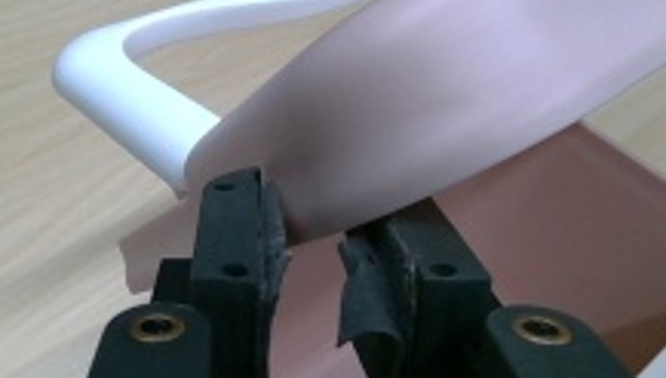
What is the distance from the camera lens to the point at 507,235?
1.182 feet

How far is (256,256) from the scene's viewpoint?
3.12 inches

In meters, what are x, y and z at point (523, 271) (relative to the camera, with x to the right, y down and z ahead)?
(0.099, 0.044, 0.366)

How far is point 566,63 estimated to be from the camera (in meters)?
0.09

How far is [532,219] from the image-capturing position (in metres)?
0.34

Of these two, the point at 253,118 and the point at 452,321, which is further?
the point at 253,118

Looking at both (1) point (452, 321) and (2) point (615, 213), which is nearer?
(1) point (452, 321)

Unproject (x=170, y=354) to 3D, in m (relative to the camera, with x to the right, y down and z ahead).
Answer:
(-0.016, 0.017, 0.065)

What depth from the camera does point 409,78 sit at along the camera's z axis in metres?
0.09

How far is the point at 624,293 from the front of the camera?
0.33m

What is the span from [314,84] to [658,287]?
0.888ft

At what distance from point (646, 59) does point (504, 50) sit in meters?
0.03

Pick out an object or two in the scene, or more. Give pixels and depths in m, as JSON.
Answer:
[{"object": "lid", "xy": [557, 10], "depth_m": 0.093}]

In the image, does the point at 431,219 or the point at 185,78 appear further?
the point at 185,78

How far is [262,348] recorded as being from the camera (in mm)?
78

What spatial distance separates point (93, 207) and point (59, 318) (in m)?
0.08

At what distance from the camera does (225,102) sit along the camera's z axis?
470mm

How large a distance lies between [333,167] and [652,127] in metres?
0.50
